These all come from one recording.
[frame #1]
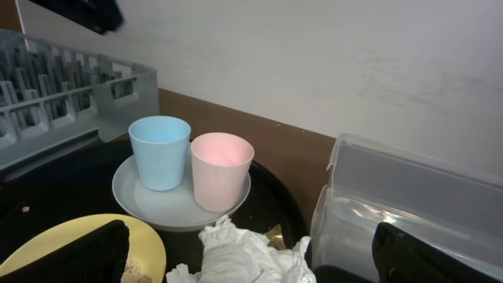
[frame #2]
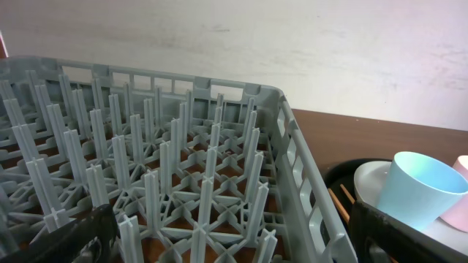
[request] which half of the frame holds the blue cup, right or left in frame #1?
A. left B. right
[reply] A.
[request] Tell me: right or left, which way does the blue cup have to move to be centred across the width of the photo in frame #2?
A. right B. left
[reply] B.
